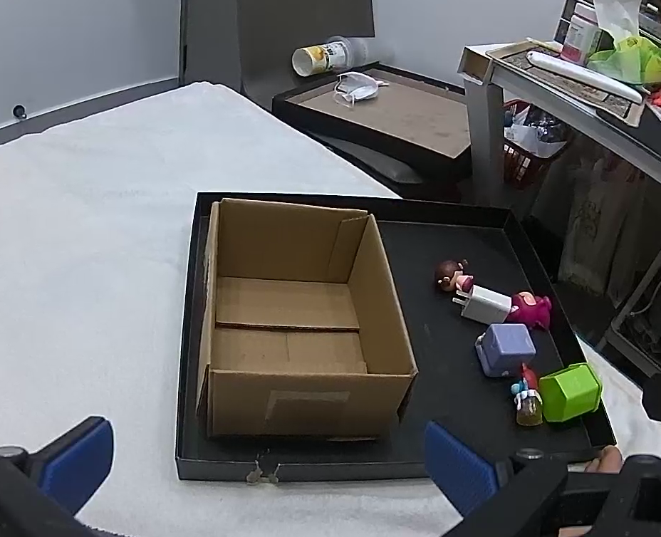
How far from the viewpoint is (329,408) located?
0.389 meters

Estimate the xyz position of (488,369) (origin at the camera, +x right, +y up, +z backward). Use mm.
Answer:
(160, -99, -512)

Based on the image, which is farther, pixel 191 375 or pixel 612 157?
pixel 612 157

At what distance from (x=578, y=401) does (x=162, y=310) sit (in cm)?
42.5

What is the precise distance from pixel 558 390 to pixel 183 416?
35.0cm

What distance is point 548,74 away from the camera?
0.598 metres

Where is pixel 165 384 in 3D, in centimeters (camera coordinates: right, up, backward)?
(-14.5, -10.3, -44.5)

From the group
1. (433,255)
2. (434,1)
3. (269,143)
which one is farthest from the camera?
(434,1)

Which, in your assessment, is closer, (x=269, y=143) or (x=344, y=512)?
(x=344, y=512)

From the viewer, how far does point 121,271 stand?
0.542 meters

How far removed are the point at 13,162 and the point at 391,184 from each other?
22.68 inches

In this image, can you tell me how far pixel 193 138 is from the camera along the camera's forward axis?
776mm

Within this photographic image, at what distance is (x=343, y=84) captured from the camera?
3.491ft

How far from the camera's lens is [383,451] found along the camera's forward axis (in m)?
0.436

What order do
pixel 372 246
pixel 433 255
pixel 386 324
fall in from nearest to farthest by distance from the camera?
pixel 386 324 → pixel 372 246 → pixel 433 255

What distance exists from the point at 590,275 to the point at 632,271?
8.2cm

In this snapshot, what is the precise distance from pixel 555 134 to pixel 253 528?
33.51 inches

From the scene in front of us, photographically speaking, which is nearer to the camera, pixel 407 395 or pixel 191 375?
pixel 407 395

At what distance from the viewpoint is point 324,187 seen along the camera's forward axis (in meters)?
0.723

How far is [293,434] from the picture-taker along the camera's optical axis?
41.1 cm

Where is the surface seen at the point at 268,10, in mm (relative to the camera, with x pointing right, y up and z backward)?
(-115, 532, -995)

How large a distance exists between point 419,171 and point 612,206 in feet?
1.140

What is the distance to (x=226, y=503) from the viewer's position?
14.67 inches
